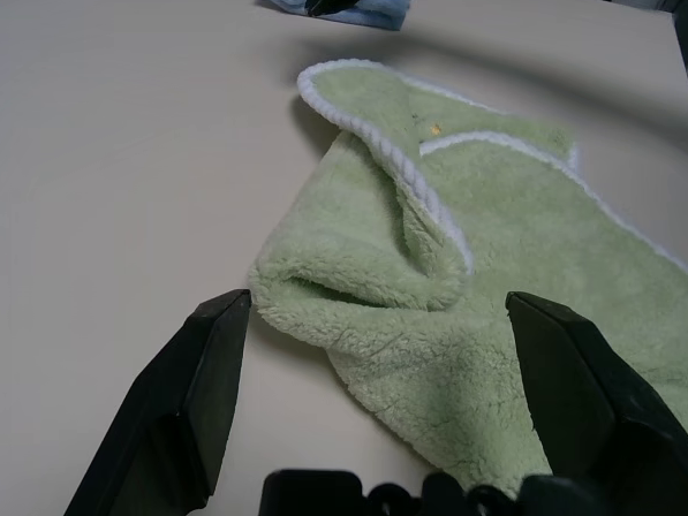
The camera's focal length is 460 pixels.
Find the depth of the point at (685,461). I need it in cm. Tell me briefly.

The point at (685,461) lies at roughly 7 centimetres from the camera.

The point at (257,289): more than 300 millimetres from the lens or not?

no

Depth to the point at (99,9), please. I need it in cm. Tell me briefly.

Looking through the camera, the point at (99,9) is about 39 centimetres away.

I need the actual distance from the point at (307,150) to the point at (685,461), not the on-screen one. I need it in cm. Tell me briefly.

Going straight from the point at (307,150) to the point at (685,461) covers 24 centimetres.

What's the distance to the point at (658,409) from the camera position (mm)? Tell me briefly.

The point at (658,409) sits 74 millimetres from the camera.

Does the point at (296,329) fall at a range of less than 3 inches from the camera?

no

